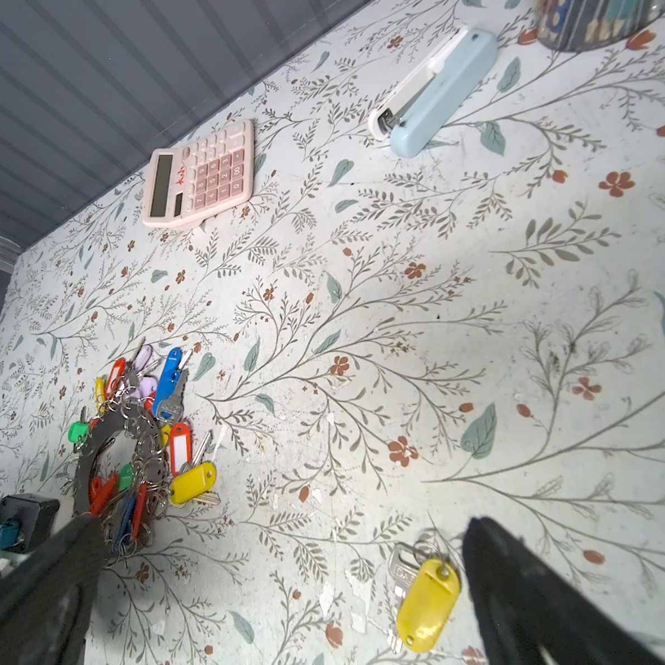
A graduated filter darkens the photo progressively toward its top edge. Which of the calculator or the yellow-tagged key located at column 434, row 592 gets darkened more?
[A] the yellow-tagged key
[B] the calculator
B
Suppose the calculator were placed in the stapler's spot. Would it appear smaller in the camera image than it does now?
[A] no
[B] yes
A
In a swap of the calculator and the stapler, is the stapler's trip across the image toward the right or left?
[A] left
[B] right
A
Left or right: which direction should I push the calculator to close its gap with the photo's centre line?
[A] left
[B] right
B
If a point cloud filter discards everything nearer than a cutoff distance, which of the calculator or the yellow-tagged key located at column 434, row 592 could survive while the other is cut?
[A] the yellow-tagged key
[B] the calculator
B
Suppose a haze effect is added that grows stronger toward the bottom of the picture; which of the yellow-tagged key located at column 434, row 592 or the calculator looks hazier?
[A] the calculator
[B] the yellow-tagged key
B
